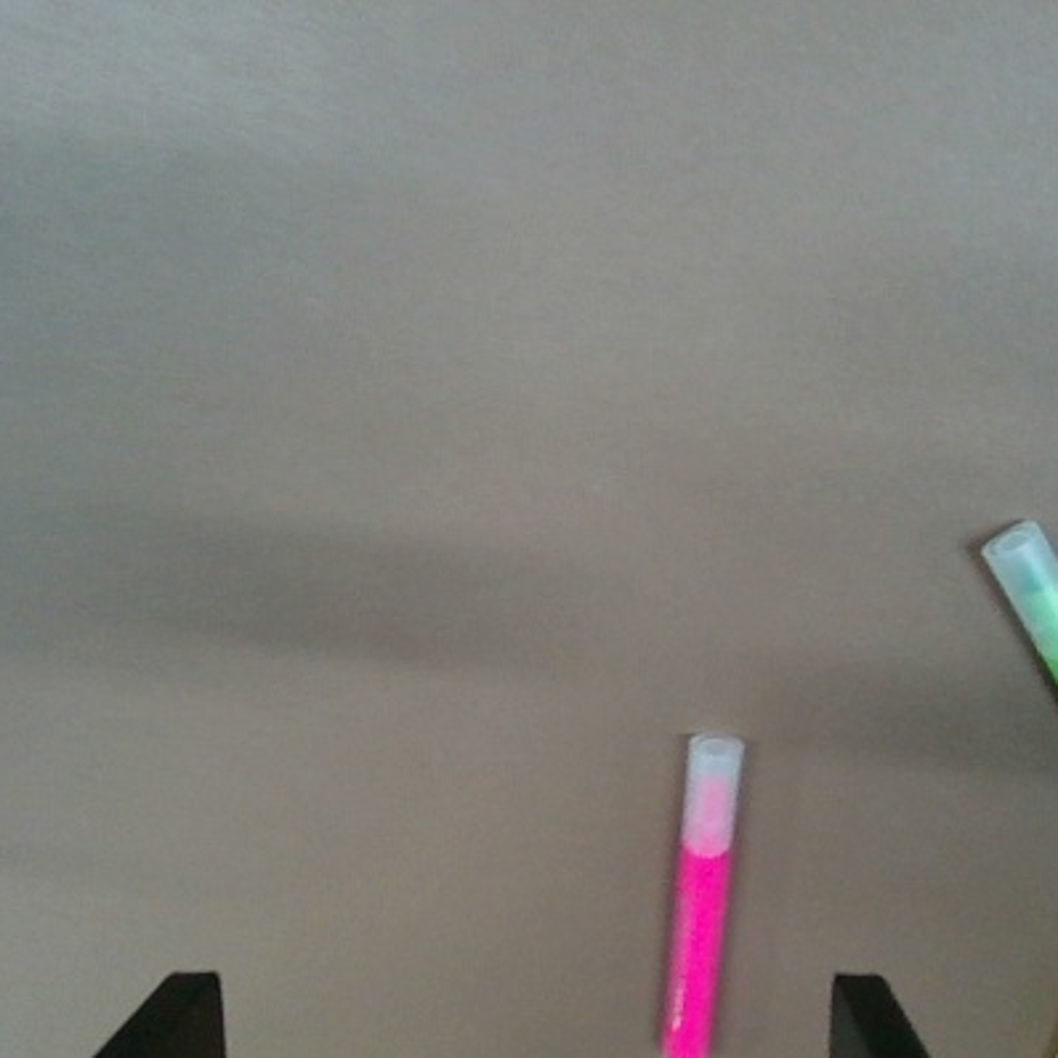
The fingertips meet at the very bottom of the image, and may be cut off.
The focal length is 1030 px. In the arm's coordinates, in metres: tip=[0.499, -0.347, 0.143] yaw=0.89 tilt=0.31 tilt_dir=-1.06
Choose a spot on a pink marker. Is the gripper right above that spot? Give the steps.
Pink marker: at (700, 934)
Spot straight below the gripper: (617, 671)
Error right in the picture ≈ 0.026 m
Error up in the picture ≈ -0.092 m
Picture right, in the arm's axes = (cos(yaw), sin(yaw)) = (cos(0.89), sin(0.89)) = (0.629, 0.777)
Picture up, in the arm's axes = (-sin(yaw), cos(yaw)) = (-0.777, 0.629)
Move = error right × picture right + error up × picture up = 0.026 × (0.629, 0.777) + (-0.092) × (-0.777, 0.629) = (0.088, -0.038) m
Target = tip + move = (0.499, -0.347) + (0.088, -0.038) = (0.587, -0.385) m
Distance to move = √(0.088² + (-0.038)²) = 0.096 m
Lined up (within 0.02 m)? 0.096 ≥ 0.02, so no
